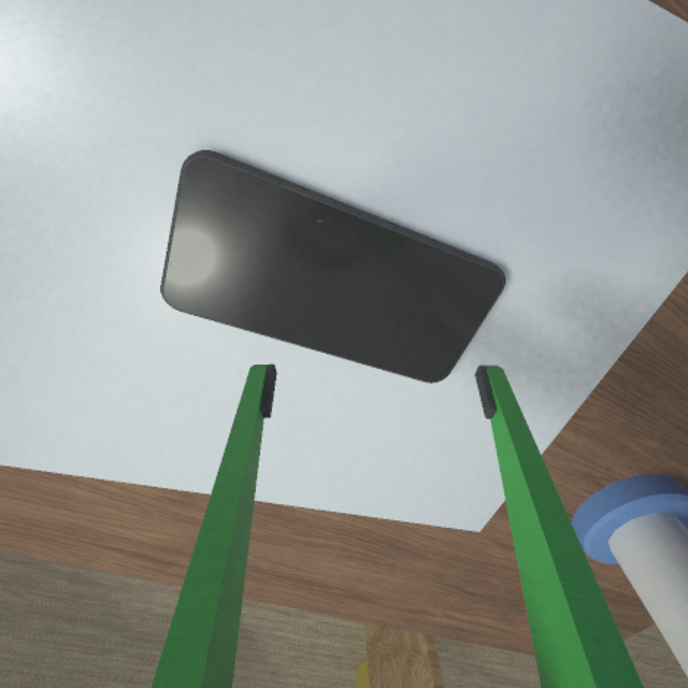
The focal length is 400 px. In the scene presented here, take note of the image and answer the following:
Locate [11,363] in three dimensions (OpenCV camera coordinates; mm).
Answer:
(-173, 10, 217)

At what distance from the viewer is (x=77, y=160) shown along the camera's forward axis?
16.6 centimetres

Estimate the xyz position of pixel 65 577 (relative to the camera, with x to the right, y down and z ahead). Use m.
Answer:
(-1.123, 0.941, 1.690)

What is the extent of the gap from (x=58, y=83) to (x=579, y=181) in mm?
217

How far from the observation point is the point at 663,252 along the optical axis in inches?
7.83

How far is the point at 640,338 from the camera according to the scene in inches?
8.98

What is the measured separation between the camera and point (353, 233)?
0.18 metres

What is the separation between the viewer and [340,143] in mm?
166

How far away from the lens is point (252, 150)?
167mm

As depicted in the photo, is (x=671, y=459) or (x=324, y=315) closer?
(x=324, y=315)

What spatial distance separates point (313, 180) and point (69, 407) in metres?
0.19

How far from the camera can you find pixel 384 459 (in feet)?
0.89

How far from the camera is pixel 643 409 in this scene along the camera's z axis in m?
0.26

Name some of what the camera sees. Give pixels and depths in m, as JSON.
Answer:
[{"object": "phone", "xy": [321, 272], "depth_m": 0.188}]

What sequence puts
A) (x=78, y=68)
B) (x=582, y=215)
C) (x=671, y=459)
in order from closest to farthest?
(x=78, y=68), (x=582, y=215), (x=671, y=459)

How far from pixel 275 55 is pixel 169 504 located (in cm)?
27.5

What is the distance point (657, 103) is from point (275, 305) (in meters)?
0.19

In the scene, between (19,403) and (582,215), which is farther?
(19,403)
